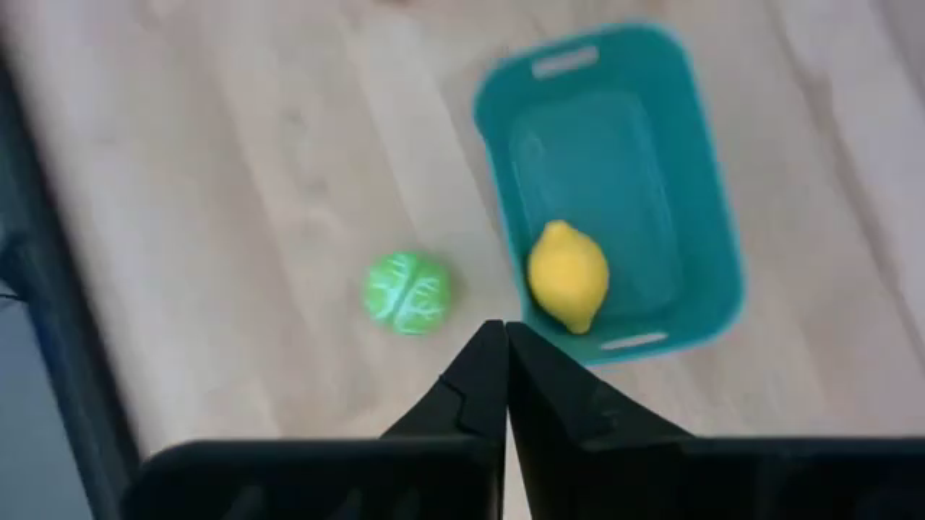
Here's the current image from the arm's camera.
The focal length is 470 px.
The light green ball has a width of 5.0 centimeters.
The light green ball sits 26.0 centimeters from the camera.
